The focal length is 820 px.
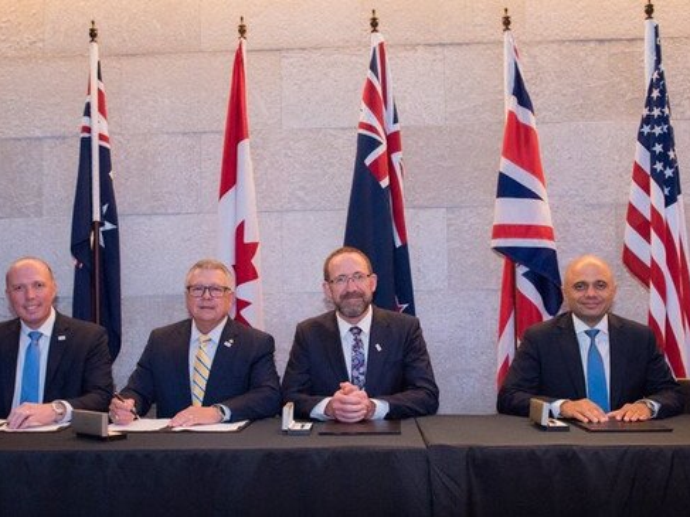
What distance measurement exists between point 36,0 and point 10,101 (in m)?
0.70

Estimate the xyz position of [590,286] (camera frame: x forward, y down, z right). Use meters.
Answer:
(3.86, 0.13, 1.17)

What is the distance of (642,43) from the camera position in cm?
527

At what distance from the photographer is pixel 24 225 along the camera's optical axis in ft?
18.2

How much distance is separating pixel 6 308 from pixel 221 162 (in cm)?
174

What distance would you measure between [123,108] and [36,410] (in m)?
2.71

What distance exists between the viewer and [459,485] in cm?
257

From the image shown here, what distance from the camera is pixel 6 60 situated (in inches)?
221

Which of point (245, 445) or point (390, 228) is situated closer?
point (245, 445)

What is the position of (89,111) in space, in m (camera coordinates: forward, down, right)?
(5.09, -0.90, -1.55)

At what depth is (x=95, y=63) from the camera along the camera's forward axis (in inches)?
200

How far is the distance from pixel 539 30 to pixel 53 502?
412 cm

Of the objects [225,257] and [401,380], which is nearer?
[401,380]

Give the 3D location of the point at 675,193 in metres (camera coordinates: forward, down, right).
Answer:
(4.73, -0.38, 1.93)

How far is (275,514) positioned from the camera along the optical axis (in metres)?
2.61

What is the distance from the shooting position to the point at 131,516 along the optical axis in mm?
2635

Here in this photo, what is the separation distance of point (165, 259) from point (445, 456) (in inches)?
130

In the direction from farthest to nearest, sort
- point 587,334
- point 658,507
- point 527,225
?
point 527,225 → point 587,334 → point 658,507

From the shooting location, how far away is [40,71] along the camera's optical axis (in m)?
5.58

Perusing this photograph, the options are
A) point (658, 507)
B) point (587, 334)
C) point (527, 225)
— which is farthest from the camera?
point (527, 225)

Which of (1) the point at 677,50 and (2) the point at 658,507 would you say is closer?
(2) the point at 658,507

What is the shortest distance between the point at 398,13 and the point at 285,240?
5.44 ft

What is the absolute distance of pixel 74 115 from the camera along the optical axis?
219 inches
